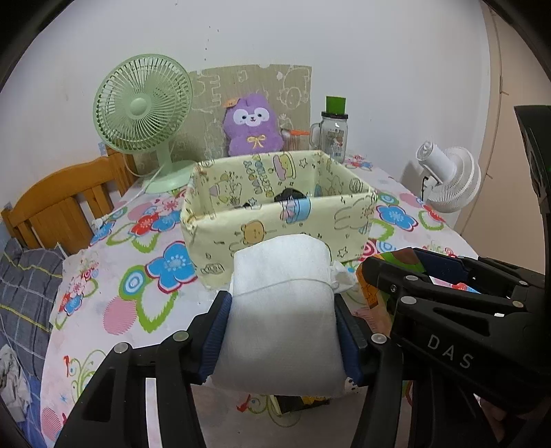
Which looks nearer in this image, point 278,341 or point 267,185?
point 278,341

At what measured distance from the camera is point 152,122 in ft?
1.009

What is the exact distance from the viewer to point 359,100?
549 mm

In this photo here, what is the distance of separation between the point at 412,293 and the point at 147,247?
0.335 m

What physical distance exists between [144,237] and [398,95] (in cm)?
87.6

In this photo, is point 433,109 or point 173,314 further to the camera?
point 433,109

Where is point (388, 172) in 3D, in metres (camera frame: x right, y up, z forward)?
(0.450, 0.276, 0.745)

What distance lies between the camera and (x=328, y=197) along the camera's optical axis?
0.612 feet

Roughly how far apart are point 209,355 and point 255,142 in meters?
0.484

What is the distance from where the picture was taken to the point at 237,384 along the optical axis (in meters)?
0.081

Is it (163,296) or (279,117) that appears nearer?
(163,296)

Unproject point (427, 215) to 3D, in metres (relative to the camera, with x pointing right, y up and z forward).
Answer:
(0.301, 0.050, 0.347)

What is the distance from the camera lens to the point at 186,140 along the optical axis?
53.4cm

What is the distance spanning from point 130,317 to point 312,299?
22.1 cm

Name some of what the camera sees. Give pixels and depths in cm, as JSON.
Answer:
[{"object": "desk", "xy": [114, 310], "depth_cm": 19.6}, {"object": "green lid", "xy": [335, 105], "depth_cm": 43.9}, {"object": "pale green round table fan", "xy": [143, 103], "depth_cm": 26.9}, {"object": "white round fan", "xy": [451, 179], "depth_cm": 55.7}]

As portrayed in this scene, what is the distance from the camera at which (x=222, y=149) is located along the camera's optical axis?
0.580 m

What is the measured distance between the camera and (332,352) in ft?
0.265

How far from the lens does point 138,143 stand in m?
0.327
